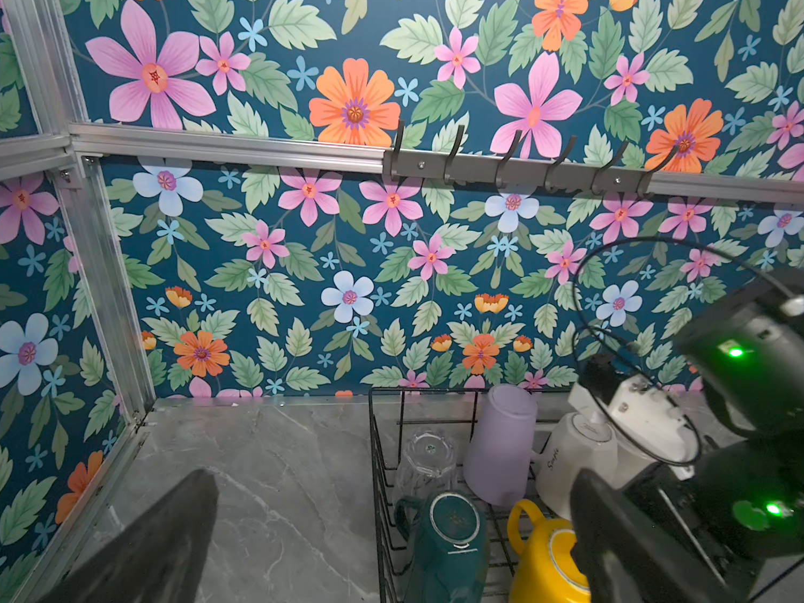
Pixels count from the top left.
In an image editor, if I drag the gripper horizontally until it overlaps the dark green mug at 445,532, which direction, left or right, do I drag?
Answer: right
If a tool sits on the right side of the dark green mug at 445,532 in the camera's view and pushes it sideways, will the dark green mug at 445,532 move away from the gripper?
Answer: no
